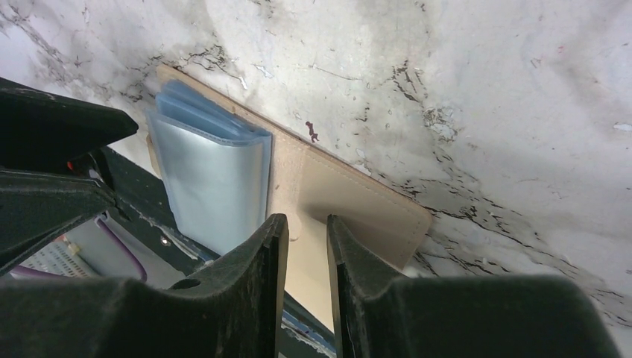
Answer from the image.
Depth-wise, of the spot at (413, 196) and the spot at (54, 104), the nearer is the spot at (413, 196).
Out of the spot at (112, 34) and the spot at (405, 195), closest to the camera is the spot at (405, 195).
The straight-line distance between the spot at (112, 34) and the spot at (405, 195) is 19.6cm.
A straight line from the spot at (54, 104) to the spot at (324, 232) would be 14.2cm long.
The depth of the spot at (583, 254) is 9.5cm.
The additional distance from the camera to the spot at (324, 232), beyond the spot at (323, 32), is 4.7cm.
